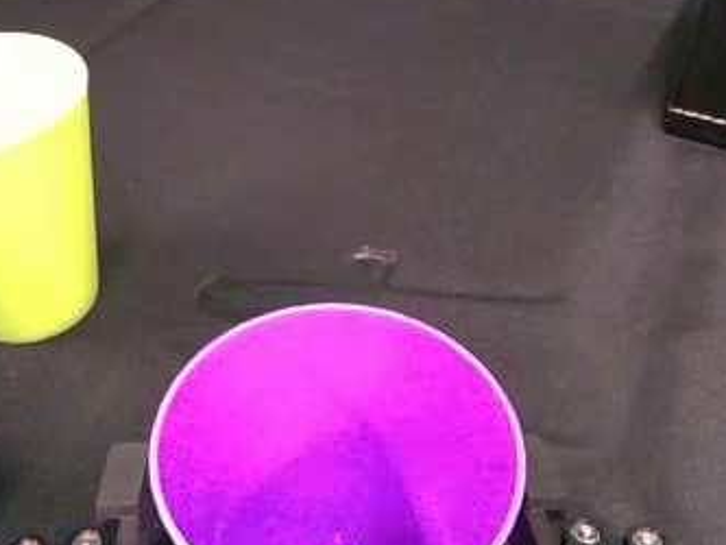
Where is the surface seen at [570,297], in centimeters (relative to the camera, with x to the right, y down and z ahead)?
(6.7, 0.8, 29.3)

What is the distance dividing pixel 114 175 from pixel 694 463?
22.3 centimetres

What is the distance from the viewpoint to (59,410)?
249mm

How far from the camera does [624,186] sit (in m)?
0.338

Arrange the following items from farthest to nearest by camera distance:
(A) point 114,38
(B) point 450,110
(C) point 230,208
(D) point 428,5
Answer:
(D) point 428,5 > (A) point 114,38 > (B) point 450,110 > (C) point 230,208

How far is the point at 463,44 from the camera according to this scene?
1.353 ft

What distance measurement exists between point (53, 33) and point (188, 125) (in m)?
0.113

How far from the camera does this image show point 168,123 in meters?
0.358

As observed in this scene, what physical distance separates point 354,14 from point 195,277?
0.661ft

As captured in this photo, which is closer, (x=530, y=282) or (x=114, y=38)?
(x=530, y=282)

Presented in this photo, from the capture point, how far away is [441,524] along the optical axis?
184 millimetres

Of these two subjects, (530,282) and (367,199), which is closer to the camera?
(530,282)

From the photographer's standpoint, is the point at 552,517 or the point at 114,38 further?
the point at 114,38

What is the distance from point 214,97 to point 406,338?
23.3 centimetres

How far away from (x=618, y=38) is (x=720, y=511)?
0.255 m

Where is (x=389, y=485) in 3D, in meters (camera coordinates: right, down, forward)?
(0.005, 0.045, 0.190)

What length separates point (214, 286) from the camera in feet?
0.949

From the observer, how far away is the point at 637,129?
365 mm

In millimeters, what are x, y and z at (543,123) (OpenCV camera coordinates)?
(75, -63, 367)

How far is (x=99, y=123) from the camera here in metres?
0.356

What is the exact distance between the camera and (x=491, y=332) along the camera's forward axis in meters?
0.280

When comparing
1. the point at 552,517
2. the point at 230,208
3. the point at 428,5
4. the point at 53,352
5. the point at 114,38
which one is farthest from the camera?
the point at 428,5

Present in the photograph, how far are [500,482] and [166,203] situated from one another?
0.195 metres
